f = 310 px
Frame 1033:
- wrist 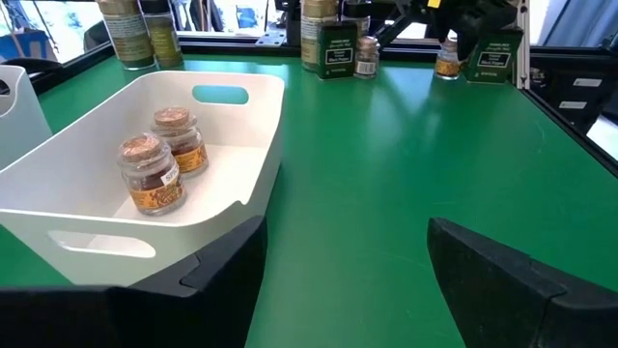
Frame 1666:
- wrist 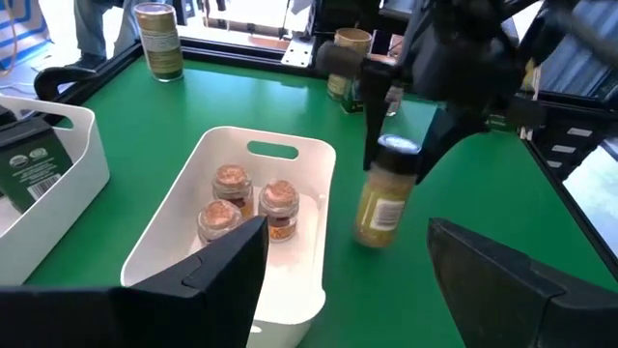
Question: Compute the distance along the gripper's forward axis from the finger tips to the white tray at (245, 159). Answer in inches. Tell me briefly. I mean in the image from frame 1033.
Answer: 8.4 inches along the approach axis.

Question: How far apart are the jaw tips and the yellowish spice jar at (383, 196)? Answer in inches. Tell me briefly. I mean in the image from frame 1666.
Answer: That's about 7.1 inches.

